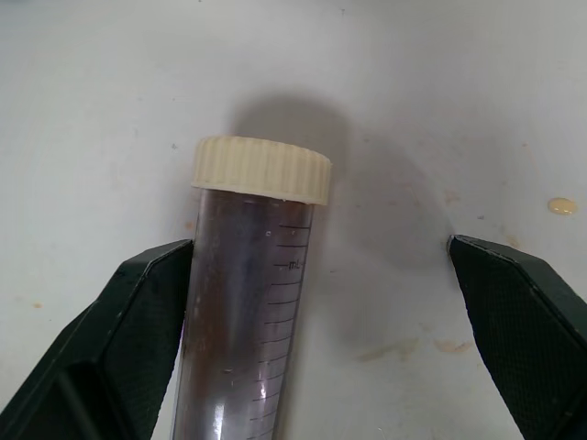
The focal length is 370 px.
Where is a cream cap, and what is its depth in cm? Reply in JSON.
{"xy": [248, 165], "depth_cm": 7.6}
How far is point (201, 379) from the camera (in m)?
0.08
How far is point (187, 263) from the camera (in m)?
0.09
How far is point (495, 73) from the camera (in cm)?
9.8
